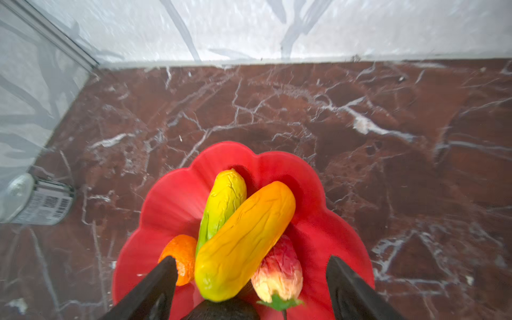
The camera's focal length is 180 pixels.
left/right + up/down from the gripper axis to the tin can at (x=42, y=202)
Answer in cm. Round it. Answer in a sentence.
Go 34 centimetres left and 10 centimetres down.
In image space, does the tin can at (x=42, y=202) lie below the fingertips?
No.
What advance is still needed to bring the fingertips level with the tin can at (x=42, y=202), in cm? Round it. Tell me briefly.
Still 18 centimetres.
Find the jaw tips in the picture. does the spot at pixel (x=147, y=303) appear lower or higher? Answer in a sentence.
In the picture, the spot at pixel (x=147, y=303) appears lower than the jaw tips.
